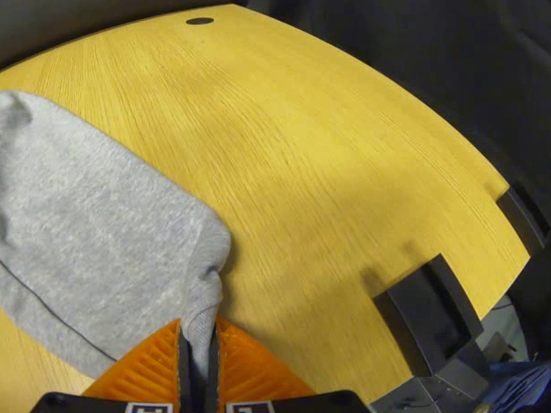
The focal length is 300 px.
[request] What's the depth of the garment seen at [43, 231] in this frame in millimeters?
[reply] 159 mm
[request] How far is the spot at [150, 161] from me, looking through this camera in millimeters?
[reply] 222 mm
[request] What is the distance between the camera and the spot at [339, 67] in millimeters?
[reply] 334 mm
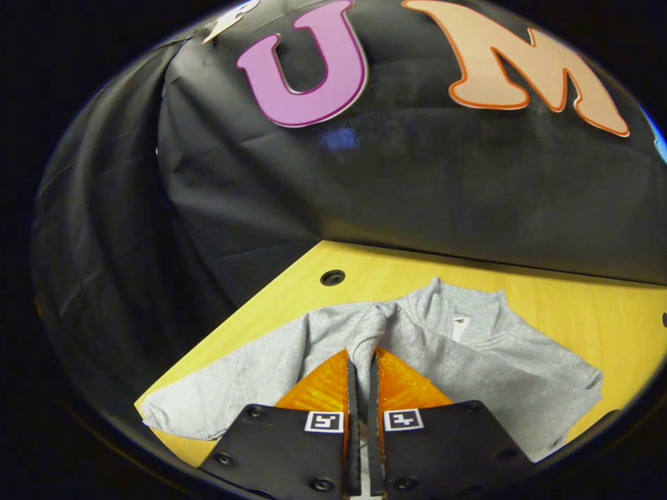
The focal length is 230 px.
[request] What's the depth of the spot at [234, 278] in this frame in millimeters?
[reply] 725 mm
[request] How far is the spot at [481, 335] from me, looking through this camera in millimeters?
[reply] 233 mm
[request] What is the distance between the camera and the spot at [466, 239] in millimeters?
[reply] 350 mm
